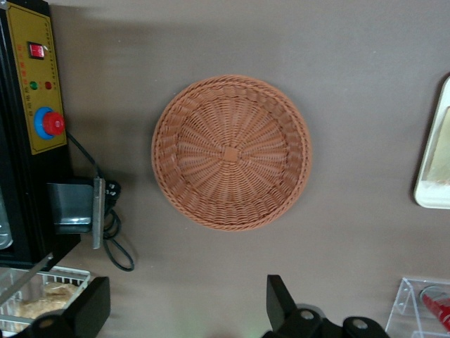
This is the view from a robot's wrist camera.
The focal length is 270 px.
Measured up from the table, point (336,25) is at 0.0 cm.
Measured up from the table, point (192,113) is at 1.5 cm.
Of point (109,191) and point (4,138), point (4,138) is higher.
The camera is 53.8 cm above the table.
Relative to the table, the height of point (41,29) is 3.6 cm.
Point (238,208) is 2.4 cm above the table.
